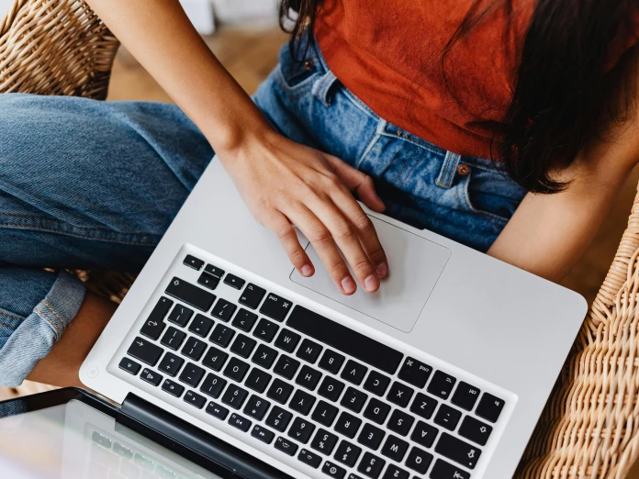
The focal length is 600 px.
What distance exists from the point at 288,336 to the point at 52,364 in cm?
27

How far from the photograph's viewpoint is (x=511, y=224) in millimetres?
718

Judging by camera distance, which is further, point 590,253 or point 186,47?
point 590,253

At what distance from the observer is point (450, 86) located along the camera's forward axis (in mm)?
643

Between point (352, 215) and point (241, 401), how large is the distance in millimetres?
237

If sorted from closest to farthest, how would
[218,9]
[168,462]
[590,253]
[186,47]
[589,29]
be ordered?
[589,29], [168,462], [186,47], [590,253], [218,9]

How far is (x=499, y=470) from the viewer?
0.58 metres

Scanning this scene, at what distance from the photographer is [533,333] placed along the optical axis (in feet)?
2.06

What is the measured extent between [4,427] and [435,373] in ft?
1.39

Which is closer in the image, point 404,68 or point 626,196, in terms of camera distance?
point 404,68

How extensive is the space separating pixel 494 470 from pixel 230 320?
31 cm

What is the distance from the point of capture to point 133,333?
0.66 meters

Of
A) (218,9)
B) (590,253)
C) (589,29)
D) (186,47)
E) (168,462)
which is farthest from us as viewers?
(218,9)

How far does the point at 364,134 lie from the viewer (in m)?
0.76

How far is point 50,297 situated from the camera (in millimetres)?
665

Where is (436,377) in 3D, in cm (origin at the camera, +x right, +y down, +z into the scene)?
(12, 14, 62)

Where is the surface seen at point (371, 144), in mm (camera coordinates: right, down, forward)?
(65, -120, 751)

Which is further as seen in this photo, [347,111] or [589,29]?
[347,111]

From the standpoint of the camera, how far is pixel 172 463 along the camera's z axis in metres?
0.60

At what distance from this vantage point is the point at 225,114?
28.1 inches

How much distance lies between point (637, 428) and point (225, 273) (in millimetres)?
433

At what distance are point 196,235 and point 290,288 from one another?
129 millimetres

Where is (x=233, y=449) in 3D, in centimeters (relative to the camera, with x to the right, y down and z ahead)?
(-9, 22, 62)
